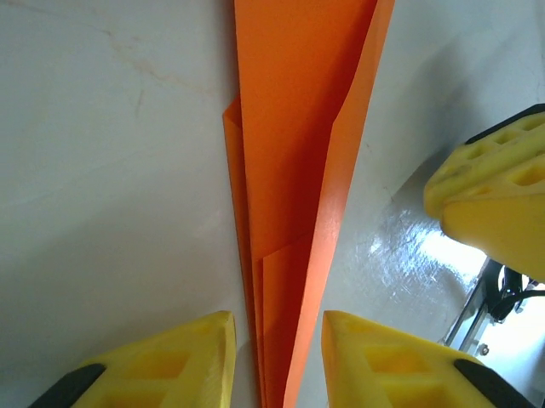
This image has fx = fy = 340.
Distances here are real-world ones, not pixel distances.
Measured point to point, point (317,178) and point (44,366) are 91 millimeters apart.
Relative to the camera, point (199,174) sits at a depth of 93 millimeters.
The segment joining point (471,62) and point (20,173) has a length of 229 millimeters.
